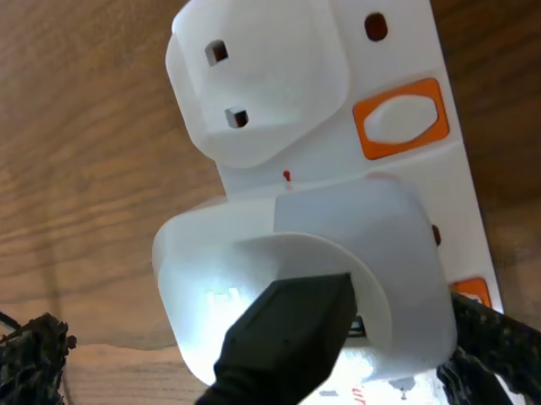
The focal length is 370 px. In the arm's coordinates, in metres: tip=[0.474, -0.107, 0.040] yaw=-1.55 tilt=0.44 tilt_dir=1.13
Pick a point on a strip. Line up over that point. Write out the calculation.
Strip: at (369, 46)
Going straight down, the gripper lands at: (229, 335)
Gap right in the picture ≈ 0.026 m
Gap up in the picture ≈ 0.071 m
Picture right, in the arm's axes = (cos(yaw), sin(yaw)) = (cos(-1.55), sin(-1.55)) = (0.021, -1.000)
Picture up, in the arm's axes = (-sin(yaw), cos(yaw)) = (1.000, 0.021)
Move = gap right × picture right + gap up × picture up = 0.026 × (0.021, -1.000) + 0.071 × (1.000, 0.021) = (0.072, -0.025) m
Target = tip + move = (0.474, -0.107) + (0.072, -0.025) = (0.546, -0.132) m
Distance to move = √(0.072² + (-0.025)²) = 0.076 m
Lined up before the move (within 0.02 m)? 0.076 ≥ 0.02, so no
